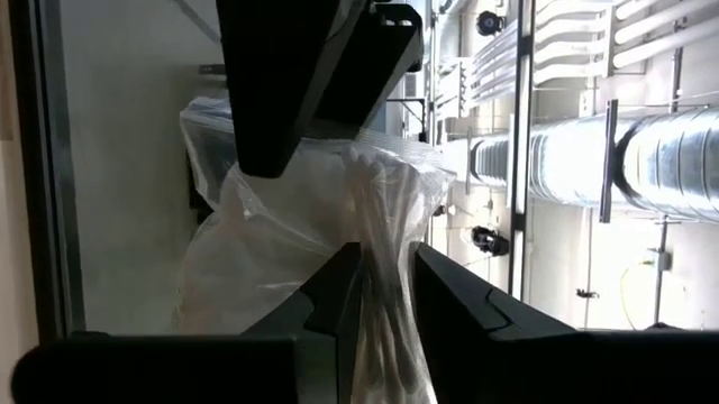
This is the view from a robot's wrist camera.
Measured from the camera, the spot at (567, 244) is 317.0 cm away.
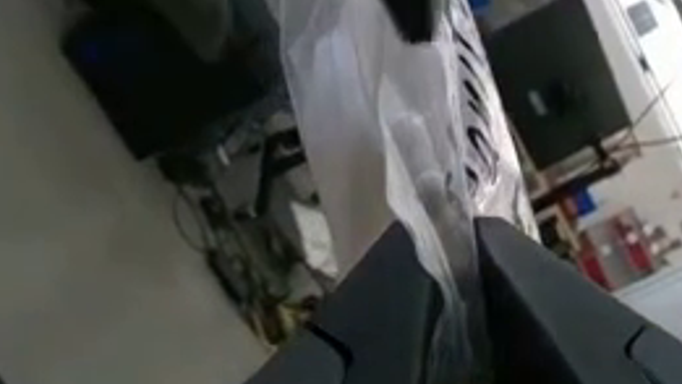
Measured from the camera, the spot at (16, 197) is 221.8 cm away.
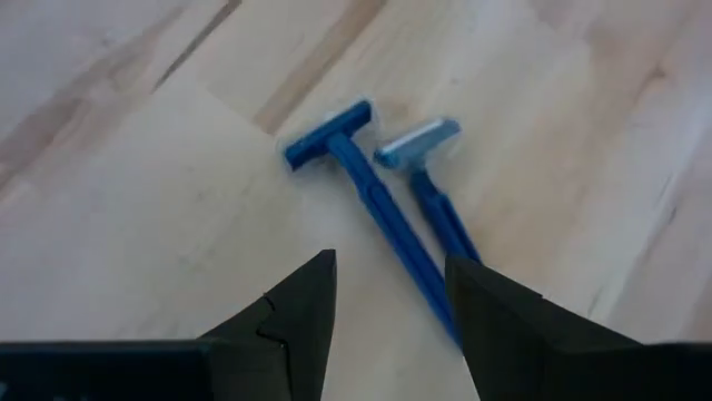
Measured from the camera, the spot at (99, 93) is 13.3 cm away.
